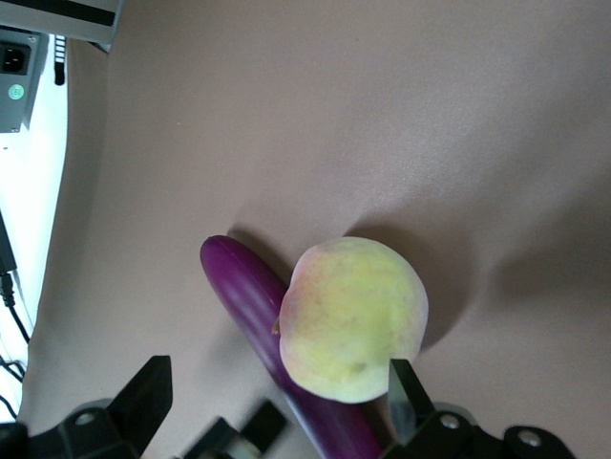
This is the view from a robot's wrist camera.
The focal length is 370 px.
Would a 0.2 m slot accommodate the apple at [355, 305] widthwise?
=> yep
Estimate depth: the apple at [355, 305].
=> 15.7 cm
